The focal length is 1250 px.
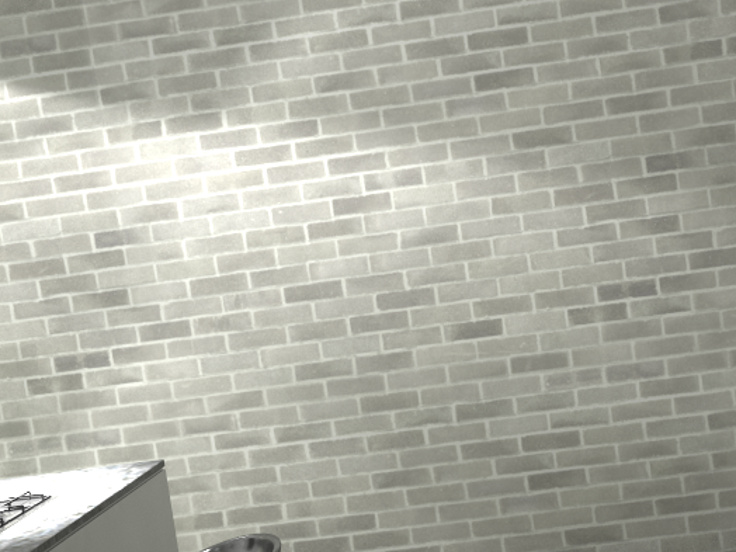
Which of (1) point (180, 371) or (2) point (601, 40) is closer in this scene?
(2) point (601, 40)

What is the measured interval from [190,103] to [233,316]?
95 centimetres

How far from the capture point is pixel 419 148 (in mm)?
5389

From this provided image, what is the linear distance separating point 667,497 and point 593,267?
3.48 ft

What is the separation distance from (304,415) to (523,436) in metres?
0.97

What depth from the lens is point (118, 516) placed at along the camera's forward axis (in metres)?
4.08

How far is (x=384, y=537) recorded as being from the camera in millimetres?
5519

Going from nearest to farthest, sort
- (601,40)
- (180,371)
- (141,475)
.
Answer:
(141,475)
(601,40)
(180,371)

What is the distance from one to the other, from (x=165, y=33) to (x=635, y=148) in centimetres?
209

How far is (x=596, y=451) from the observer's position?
5363mm

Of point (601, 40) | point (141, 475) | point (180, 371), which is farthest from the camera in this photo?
point (180, 371)

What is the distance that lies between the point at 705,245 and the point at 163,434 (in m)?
2.53

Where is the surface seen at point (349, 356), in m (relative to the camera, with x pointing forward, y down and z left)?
(5.49, 0.35, 0.08)

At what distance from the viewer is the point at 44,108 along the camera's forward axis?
5.61 metres

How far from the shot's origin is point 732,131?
5.20 m

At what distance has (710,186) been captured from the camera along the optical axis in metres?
5.23

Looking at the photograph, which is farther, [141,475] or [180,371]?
[180,371]

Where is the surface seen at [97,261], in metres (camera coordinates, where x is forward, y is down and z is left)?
(5.62, -0.06, 1.19)

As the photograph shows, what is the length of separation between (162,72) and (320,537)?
2156 mm

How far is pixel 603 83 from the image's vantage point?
5262 mm

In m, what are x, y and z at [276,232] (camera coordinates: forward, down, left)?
(5.50, -0.19, 0.40)

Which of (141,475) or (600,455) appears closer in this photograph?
(141,475)

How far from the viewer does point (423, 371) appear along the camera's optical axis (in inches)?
214
